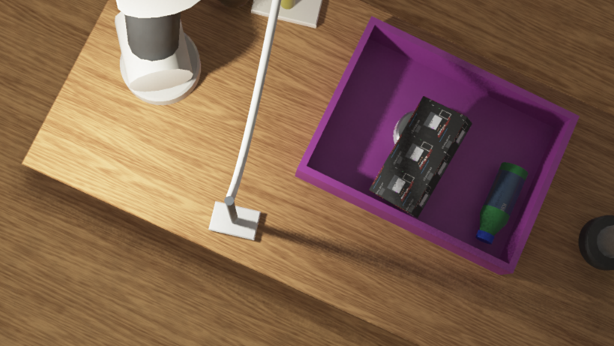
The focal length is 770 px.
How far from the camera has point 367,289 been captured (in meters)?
1.338

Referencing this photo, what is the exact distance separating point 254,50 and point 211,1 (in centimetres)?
12.2

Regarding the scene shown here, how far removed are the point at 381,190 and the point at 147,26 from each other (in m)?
0.476

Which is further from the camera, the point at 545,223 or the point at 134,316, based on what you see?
the point at 134,316

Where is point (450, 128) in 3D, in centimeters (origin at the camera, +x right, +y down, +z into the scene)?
(23.7, -7.3, 127.6)

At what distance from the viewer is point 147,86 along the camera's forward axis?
50.13 inches

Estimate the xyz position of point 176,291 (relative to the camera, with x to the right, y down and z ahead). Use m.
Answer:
(-0.348, 0.316, 2.060)

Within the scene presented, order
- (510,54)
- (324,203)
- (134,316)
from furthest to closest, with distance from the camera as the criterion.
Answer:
(510,54) > (134,316) > (324,203)

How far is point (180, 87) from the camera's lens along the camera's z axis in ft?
4.394

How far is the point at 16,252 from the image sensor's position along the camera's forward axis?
2050 mm

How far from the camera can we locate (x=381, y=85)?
1.396 m

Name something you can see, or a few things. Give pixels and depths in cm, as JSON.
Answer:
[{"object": "box", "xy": [420, 156], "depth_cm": 128.6}, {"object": "bottle", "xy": [500, 200], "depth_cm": 132.6}]

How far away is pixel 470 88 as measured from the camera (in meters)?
1.406

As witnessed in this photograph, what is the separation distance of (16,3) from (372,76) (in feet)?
4.062

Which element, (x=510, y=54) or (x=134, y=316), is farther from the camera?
(x=510, y=54)

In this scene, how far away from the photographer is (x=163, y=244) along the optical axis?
6.816 ft

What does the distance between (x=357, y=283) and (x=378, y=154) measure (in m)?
0.230

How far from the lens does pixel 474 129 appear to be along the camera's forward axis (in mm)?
1394
